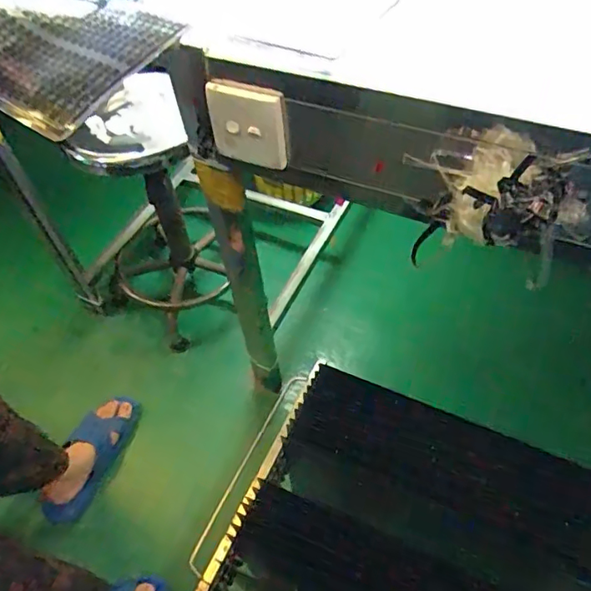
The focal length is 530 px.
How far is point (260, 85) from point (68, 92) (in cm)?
19.5

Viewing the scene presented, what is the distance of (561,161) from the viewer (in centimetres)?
45.9

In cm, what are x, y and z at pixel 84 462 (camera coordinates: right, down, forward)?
(-41.1, 32.6, 103.5)

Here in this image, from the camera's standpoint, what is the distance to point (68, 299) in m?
1.336

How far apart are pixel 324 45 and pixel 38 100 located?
1.169 m

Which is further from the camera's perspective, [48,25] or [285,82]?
[48,25]

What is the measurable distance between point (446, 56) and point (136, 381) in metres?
1.079

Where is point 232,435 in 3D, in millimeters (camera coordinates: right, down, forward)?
(-145, 323, 1226)

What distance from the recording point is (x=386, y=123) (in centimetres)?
51.1

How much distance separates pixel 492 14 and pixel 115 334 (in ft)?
3.547

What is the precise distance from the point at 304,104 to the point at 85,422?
0.899 metres

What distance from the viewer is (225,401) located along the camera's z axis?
1264 millimetres

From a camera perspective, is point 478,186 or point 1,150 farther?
point 1,150

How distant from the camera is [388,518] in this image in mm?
754

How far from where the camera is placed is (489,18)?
1.003m

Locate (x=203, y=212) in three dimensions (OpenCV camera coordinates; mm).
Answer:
(-241, -217, 1391)

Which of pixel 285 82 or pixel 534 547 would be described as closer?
pixel 285 82

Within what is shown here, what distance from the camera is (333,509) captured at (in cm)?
77.3

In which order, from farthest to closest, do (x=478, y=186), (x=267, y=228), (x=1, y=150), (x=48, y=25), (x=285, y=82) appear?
(x=267, y=228) → (x=1, y=150) → (x=48, y=25) → (x=285, y=82) → (x=478, y=186)

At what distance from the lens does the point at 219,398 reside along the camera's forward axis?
4.164 feet

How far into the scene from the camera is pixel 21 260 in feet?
4.322

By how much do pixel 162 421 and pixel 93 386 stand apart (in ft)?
0.652

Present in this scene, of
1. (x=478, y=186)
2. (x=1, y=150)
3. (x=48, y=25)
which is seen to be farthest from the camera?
(x=1, y=150)
